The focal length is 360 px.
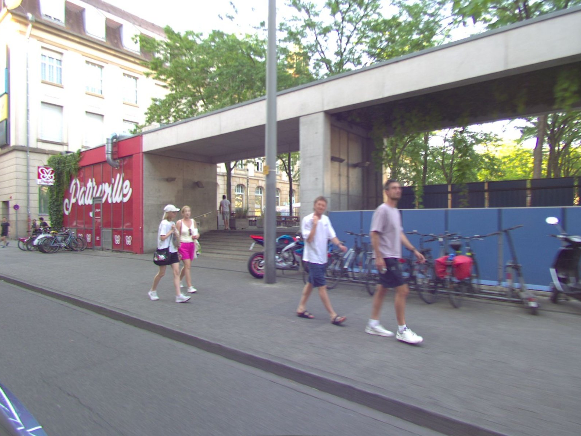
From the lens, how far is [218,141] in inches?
570

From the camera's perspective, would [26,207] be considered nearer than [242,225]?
No

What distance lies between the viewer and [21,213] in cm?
2898

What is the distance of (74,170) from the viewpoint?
19556 mm

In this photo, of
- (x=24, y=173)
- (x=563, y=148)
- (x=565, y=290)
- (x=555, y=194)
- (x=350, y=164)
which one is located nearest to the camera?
(x=565, y=290)

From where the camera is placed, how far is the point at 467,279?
249 inches

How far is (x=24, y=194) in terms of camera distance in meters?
29.1

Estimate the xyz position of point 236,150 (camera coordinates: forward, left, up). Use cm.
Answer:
(1624, 242, 294)

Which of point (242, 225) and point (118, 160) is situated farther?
point (242, 225)

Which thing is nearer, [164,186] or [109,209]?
[164,186]

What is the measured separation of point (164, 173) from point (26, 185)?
808 inches

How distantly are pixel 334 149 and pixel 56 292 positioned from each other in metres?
7.85

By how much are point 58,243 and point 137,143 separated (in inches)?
258

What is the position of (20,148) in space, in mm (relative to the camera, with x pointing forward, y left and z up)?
(28798, 21436, 5375)

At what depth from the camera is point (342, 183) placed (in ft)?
37.0

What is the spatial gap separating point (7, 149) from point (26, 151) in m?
1.86

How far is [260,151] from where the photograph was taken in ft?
52.4

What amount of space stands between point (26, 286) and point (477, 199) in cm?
1219

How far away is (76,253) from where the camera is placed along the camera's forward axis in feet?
56.0

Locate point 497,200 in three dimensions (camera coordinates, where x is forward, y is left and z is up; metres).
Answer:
(10.39, -5.96, 0.49)

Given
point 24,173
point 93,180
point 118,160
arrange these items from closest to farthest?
point 118,160, point 93,180, point 24,173

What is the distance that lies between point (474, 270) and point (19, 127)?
34.7 m

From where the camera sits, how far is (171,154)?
1631 cm
